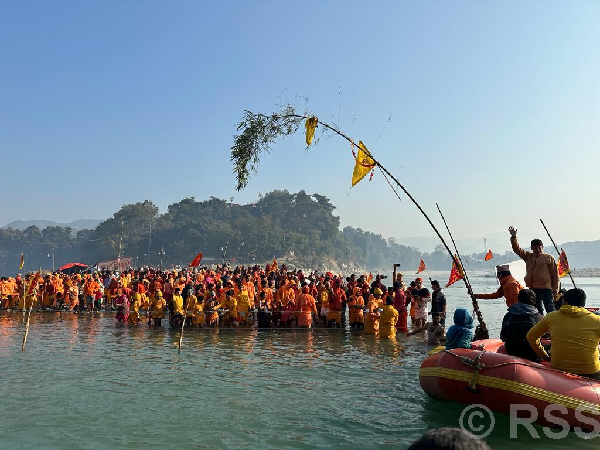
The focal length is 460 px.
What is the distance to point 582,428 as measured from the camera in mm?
5746

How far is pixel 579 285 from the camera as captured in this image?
65.9 metres

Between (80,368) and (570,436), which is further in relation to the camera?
(80,368)

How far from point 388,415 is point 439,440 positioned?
5.62 m

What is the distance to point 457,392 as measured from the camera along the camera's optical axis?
634cm

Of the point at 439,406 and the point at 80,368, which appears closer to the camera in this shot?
the point at 439,406

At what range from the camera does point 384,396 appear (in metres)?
7.71

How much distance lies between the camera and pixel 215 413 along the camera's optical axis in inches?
271

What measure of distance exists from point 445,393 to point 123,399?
496 cm

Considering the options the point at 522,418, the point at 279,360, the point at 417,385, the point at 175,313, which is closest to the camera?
the point at 522,418

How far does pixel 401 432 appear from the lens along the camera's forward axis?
6168mm

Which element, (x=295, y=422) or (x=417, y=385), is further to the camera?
(x=417, y=385)

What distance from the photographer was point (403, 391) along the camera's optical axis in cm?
800

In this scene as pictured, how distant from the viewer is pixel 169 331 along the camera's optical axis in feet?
47.8

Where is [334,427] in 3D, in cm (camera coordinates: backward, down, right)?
(-632, 276, 47)

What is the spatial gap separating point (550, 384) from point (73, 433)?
612cm

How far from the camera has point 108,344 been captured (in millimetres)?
12359

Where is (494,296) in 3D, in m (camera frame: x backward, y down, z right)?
(-9.29, 1.44, 3.91)

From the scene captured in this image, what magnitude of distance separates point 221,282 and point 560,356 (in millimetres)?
13206

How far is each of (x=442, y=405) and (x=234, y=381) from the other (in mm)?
3732

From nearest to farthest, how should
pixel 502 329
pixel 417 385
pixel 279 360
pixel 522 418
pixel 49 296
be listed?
1. pixel 522 418
2. pixel 502 329
3. pixel 417 385
4. pixel 279 360
5. pixel 49 296

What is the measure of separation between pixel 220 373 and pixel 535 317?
5.83 m

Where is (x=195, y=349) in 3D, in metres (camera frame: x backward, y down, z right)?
(-11.62, 3.13, -2.63)
